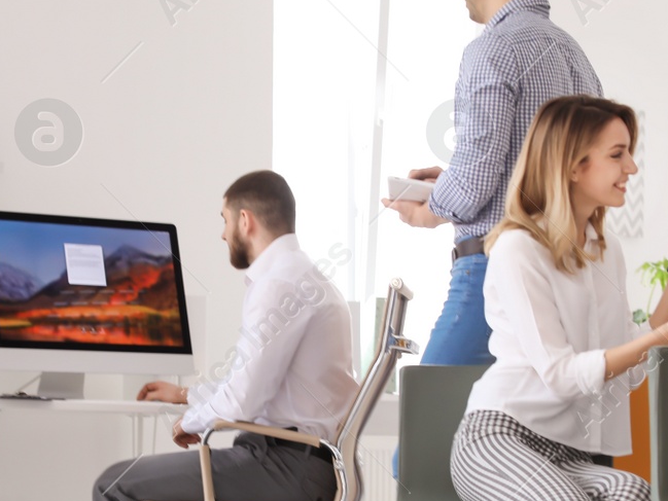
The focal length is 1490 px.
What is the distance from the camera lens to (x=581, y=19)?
628cm

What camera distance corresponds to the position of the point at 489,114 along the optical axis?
3.23m

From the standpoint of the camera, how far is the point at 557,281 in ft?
9.16

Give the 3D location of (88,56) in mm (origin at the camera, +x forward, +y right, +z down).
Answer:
(4572, -752, -593)

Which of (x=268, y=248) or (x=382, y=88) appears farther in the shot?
(x=382, y=88)

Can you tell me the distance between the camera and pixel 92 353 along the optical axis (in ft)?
12.8

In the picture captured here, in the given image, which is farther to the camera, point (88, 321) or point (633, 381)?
point (88, 321)

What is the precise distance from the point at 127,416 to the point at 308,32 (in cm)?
166

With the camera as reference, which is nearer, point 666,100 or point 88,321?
point 88,321

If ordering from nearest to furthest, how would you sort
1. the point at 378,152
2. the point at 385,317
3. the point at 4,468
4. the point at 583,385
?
the point at 583,385
the point at 385,317
the point at 4,468
the point at 378,152

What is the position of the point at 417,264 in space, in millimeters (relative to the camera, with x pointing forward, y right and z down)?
(5750, 317, 57)

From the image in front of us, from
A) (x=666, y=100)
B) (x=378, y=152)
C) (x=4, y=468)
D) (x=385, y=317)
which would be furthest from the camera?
(x=666, y=100)

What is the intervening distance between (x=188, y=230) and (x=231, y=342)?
1.30ft

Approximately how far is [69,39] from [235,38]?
2.20ft

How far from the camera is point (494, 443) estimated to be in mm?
2728

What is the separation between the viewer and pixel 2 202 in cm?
433

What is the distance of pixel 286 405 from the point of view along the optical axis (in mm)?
3602

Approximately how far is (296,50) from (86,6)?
104 cm

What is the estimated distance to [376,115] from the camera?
5602 millimetres

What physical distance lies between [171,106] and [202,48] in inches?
9.5

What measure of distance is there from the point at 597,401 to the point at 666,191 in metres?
3.89

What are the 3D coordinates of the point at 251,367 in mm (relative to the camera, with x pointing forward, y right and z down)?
(3525, -195, 278)

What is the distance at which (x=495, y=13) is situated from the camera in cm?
337
